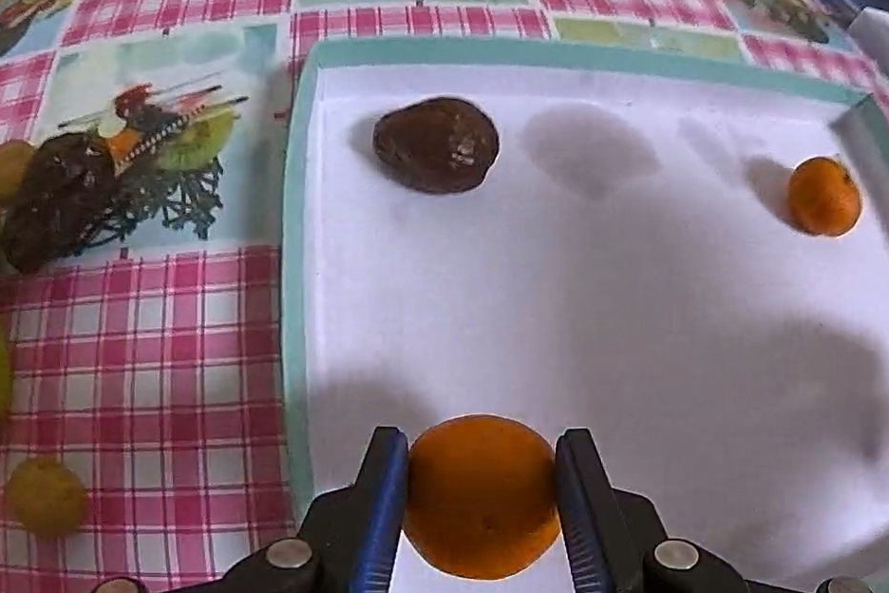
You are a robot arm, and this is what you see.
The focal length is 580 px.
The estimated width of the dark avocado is 4.2 centimeters.
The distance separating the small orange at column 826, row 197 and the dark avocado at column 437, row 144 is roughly 15.8 centimeters.
